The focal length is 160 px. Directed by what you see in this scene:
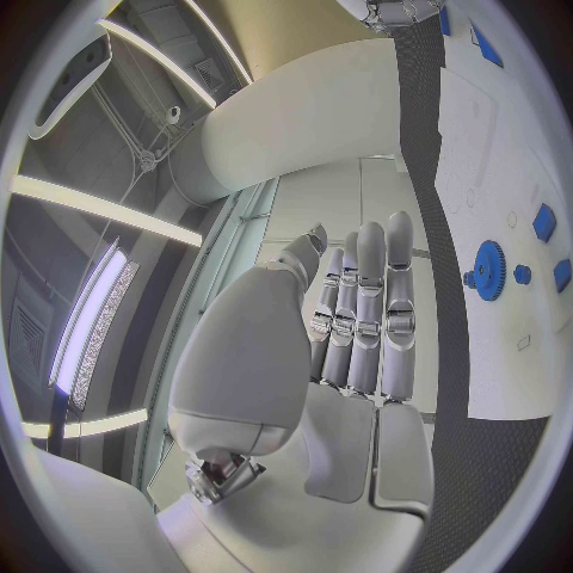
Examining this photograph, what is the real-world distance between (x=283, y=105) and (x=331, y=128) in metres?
0.362

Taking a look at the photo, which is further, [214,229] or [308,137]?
[214,229]

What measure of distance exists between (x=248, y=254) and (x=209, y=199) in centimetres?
72.8

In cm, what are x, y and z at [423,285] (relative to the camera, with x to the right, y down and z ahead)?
(89.7, -1.0, 87.2)

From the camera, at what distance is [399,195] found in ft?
3.664

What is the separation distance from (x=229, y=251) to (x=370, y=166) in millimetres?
1729

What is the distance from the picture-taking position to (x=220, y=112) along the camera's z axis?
3.426 feet

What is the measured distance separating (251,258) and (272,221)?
0.413 m

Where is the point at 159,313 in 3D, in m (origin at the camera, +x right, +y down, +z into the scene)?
(-1.305, 0.206, 1.322)

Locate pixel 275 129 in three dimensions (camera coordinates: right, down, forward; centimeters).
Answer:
(-10.7, -97.1, 102.1)

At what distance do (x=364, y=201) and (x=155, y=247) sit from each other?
6.693ft

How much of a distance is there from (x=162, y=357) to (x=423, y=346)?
6.591 ft

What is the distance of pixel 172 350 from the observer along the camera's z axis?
1.229 m

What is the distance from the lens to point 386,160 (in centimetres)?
130.7

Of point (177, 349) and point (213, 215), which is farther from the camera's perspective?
point (213, 215)

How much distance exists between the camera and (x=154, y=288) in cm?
131.6

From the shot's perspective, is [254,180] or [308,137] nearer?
[308,137]

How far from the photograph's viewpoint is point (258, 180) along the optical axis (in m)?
1.426

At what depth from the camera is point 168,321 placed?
47.82 inches

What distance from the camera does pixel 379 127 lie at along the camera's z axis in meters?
0.790

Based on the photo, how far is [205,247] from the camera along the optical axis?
1560 millimetres
